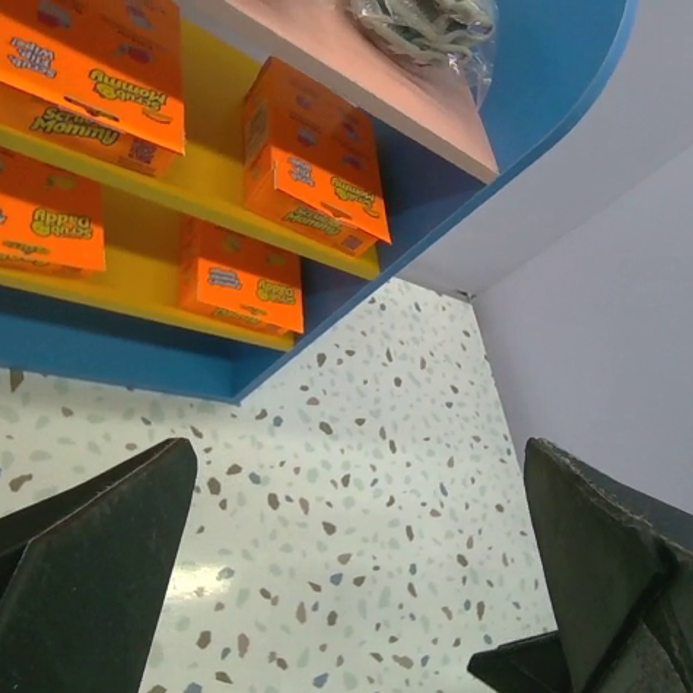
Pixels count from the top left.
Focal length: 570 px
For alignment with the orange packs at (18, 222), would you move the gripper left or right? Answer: Left
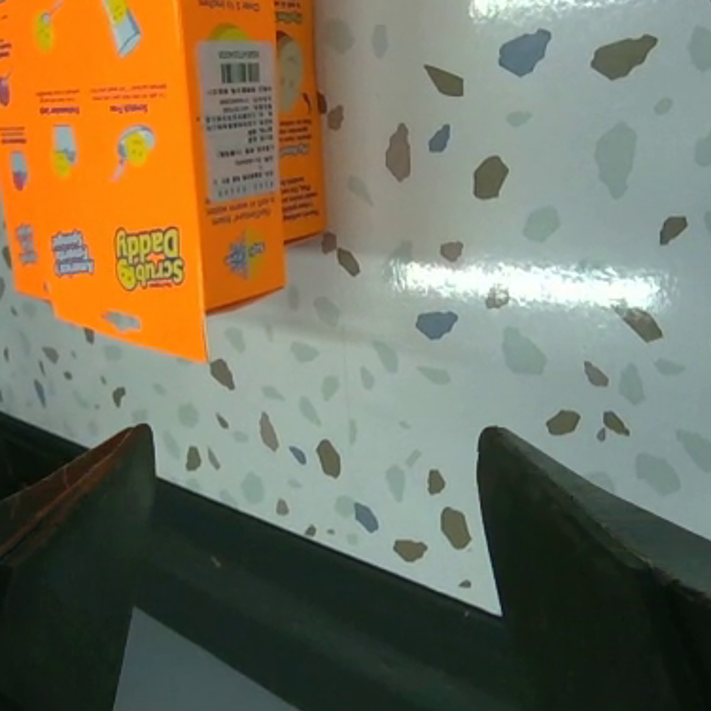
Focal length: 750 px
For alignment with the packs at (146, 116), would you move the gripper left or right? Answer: Left
